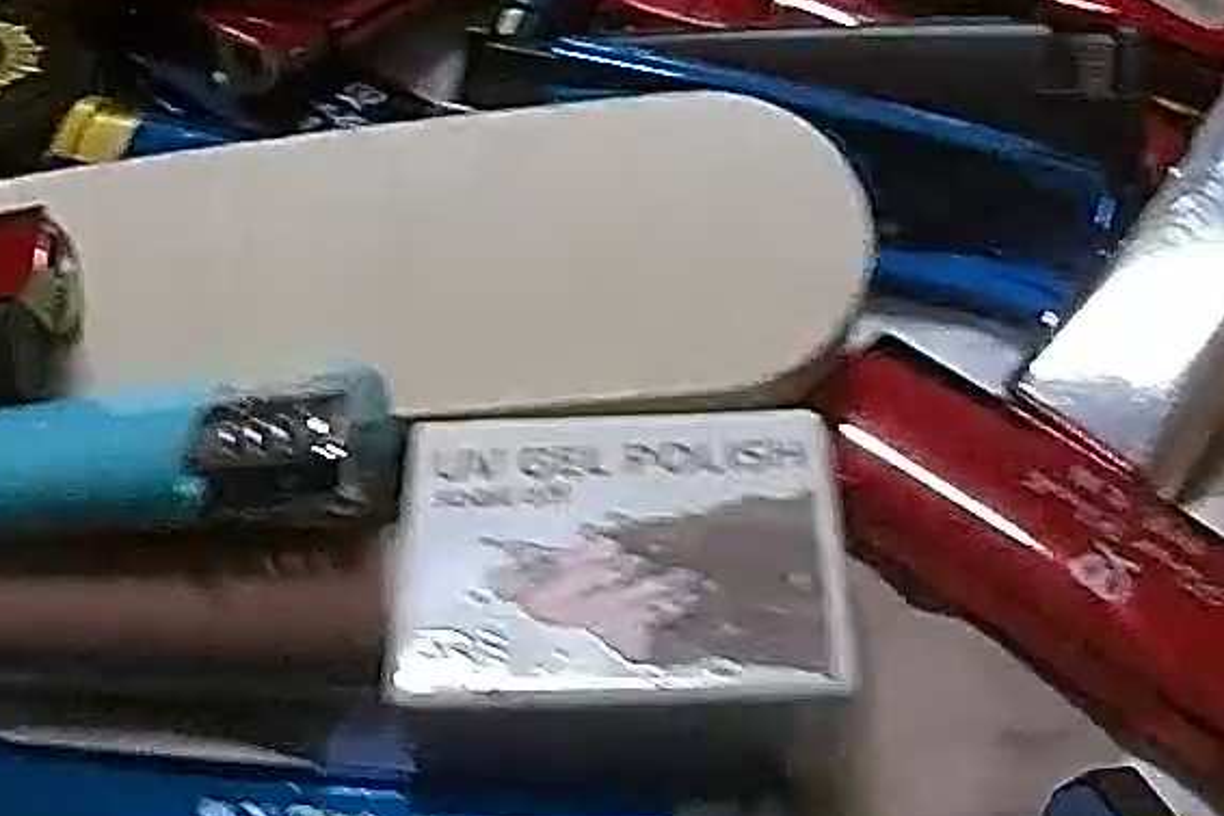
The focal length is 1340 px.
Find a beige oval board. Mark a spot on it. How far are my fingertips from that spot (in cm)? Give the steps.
Where the fingertips would meet: at (490, 763), depth ≈ 12.9 cm
Beige oval board: at (602, 249), depth ≈ 13.3 cm
Ahead = object depth - fingertip depth = 13.3 - 12.9 = 0.4 cm
Right of the fingertips ≈ 1.1 cm
Down from the fingertips ≈ -5.1 cm
Straight-line distance = √(ahead² + right² + down²) = √(0.4² + 1.1² + (-5.1)²) = 5.2 cm
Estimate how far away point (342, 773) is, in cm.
11.5
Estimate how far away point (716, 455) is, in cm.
11.9
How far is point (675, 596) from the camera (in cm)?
11.0
